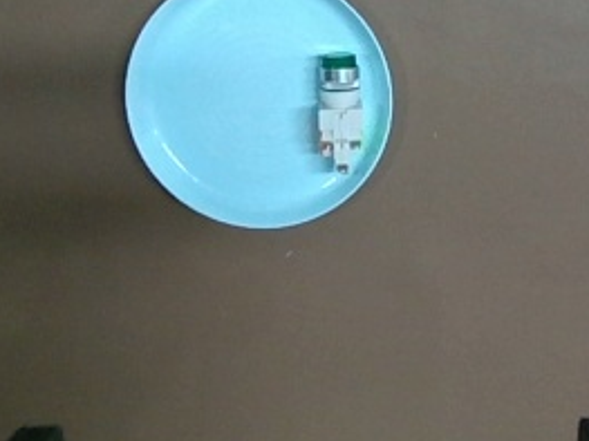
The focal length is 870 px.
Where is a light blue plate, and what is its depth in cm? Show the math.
Pixel: (222, 77)
Opposite edges: (126, 97), (390, 97)
Size in the image = 390 - 126 = 264 px
Physical size: about 18.4 cm
Depth = focal length * physical size / size in the image = 870 * 18.4 / 264 = 60.6 cm
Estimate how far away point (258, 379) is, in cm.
66.5
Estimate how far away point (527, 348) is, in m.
0.658
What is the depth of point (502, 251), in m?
0.640
